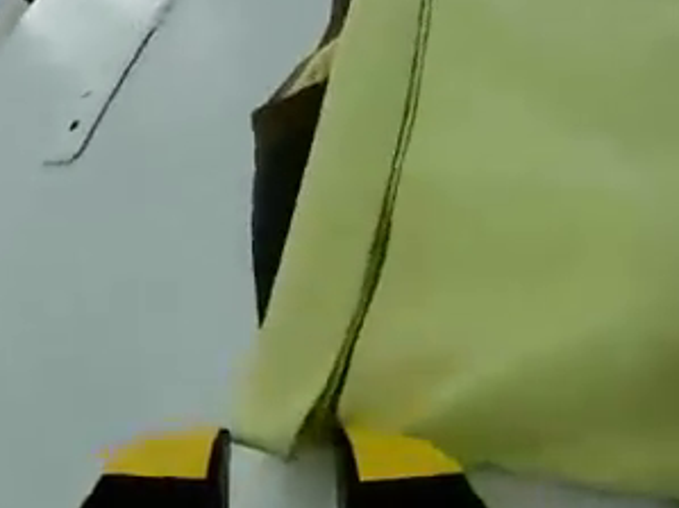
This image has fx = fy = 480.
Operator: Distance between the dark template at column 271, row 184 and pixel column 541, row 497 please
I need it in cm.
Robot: Somewhere around 14.1 cm.
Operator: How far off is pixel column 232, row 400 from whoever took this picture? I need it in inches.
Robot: The depth is 6.1 in.
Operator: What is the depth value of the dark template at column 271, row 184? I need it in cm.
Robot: Maybe 18.0 cm.
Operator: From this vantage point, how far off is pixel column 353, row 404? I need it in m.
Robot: Estimated at 0.126 m.
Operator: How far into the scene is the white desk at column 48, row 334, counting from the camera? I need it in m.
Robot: Roughly 0.213 m.
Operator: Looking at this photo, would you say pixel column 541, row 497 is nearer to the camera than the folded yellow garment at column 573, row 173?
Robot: Yep
